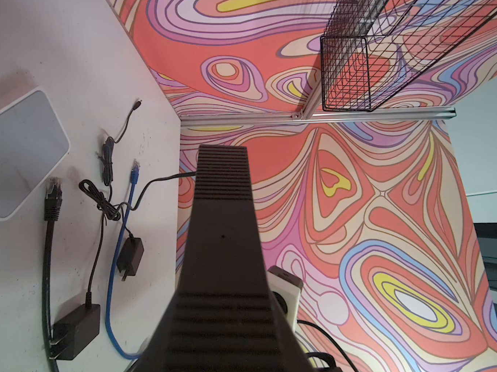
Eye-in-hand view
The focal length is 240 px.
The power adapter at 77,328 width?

42mm

